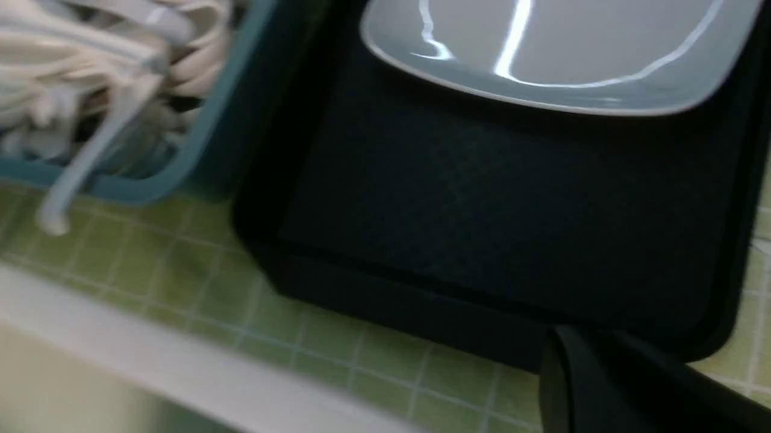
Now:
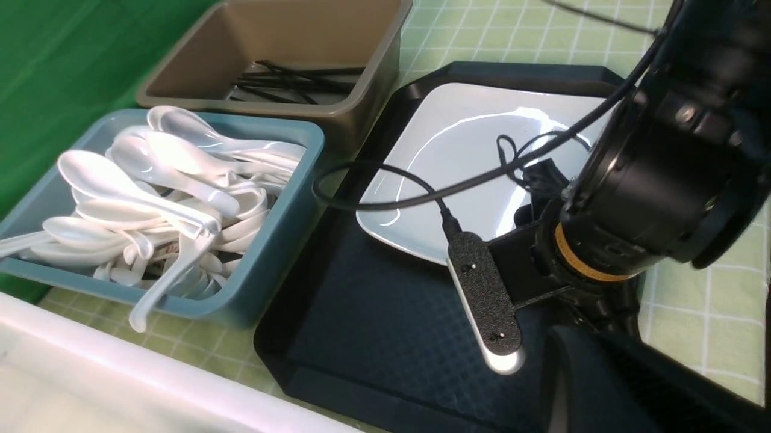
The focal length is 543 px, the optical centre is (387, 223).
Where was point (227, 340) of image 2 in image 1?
[197, 217]
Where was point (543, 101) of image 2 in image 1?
out of view
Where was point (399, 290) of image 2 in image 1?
[421, 140]
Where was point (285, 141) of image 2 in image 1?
out of view
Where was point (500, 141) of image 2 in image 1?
out of view
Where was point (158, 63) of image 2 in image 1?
out of view
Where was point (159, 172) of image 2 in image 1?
out of view
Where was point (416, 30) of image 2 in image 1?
out of view
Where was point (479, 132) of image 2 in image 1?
out of view
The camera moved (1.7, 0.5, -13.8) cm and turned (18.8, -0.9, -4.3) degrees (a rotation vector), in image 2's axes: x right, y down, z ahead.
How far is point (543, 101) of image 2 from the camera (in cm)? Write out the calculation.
Match in image 1: out of view, so can't triangulate
Depth by eye ≈ 60.3 cm
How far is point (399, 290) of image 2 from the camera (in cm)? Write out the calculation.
Match in image 1: (421, 140)
Lens distortion: small
Corrected for the turn = (421, 140) rotated by (-18.8, 0.9, 4.3) degrees = (429, 323)
Disparity in y = 323 - 290 = 33 px
Pixels from centre = 323 - 223 = 100 px
Depth = (focal length × move down - pixels from centre × move ahead) / disparity = (543 × 0.5 - 100 × (-13.8)) / 33 = (271.5 - (-1380)) / 33 = 1651.5 / 33 = 50.0 cm
